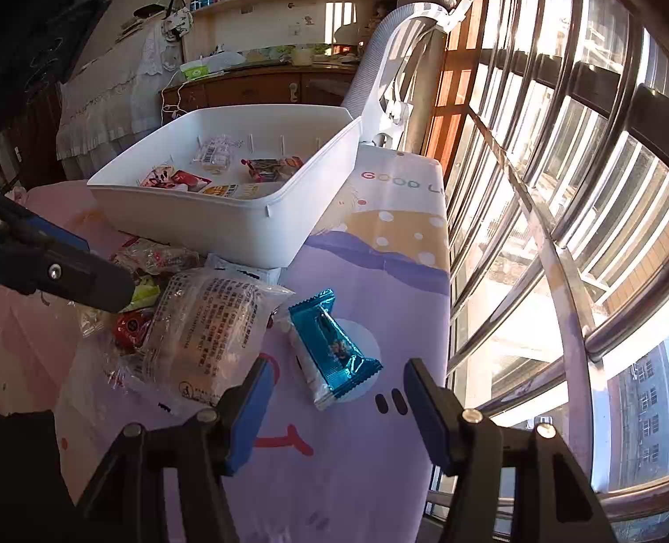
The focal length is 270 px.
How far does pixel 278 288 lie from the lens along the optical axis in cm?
20.1

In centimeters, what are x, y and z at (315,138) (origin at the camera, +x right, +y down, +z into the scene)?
(-2.8, -19.8, 36.6)

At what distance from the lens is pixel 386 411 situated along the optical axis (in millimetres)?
167

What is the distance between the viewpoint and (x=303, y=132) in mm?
364

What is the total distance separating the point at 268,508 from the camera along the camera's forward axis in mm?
119

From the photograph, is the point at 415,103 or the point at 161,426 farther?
the point at 415,103

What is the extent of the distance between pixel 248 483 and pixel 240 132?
468mm

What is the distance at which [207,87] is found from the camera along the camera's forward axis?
96.0cm

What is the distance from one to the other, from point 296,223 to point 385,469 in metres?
0.200

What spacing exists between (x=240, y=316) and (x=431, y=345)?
5.76 inches

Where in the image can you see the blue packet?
(333,342)

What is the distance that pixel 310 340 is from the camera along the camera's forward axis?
7.07 inches

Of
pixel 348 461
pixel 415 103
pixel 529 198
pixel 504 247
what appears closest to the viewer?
pixel 348 461

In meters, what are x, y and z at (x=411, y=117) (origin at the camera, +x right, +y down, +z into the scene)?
(0.253, -0.523, 0.775)

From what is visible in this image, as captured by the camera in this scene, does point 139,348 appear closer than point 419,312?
Yes

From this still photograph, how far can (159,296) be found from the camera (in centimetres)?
18.4

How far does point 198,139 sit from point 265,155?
15.1cm

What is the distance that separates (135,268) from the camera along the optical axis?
20.8cm
